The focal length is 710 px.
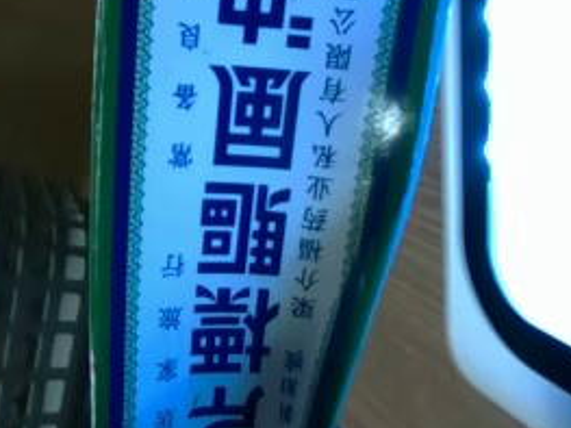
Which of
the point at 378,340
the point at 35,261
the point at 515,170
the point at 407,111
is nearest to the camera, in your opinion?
the point at 407,111

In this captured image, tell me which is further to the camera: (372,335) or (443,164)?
(372,335)

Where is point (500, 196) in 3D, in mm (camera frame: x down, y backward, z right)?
(-5, -202, 59)

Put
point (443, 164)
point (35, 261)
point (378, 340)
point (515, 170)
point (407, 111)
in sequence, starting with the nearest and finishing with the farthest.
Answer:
point (407, 111) → point (515, 170) → point (443, 164) → point (378, 340) → point (35, 261)

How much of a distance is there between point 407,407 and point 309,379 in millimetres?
163

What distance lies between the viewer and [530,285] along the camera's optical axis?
0.621ft

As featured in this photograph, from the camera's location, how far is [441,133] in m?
0.23

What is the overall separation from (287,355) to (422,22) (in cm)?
3.5

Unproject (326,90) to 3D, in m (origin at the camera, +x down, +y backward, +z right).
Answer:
(-0.011, -0.065, 0.004)

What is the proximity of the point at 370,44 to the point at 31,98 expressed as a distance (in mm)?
782

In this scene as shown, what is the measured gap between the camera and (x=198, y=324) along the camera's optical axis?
0.07 metres

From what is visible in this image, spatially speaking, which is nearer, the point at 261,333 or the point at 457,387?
the point at 261,333

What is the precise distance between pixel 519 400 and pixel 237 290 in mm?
140

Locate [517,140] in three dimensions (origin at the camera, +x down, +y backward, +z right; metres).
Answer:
(-0.020, -0.199, 0.063)

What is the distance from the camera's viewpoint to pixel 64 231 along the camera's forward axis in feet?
1.62

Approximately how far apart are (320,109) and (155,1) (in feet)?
0.06

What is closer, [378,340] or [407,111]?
[407,111]

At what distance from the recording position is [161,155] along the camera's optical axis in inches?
2.53

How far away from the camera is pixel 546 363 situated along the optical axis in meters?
0.18

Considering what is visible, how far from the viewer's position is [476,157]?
0.21 metres

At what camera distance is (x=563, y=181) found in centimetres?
18.4

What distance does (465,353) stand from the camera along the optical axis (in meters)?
0.21

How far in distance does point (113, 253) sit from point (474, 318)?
15.8cm
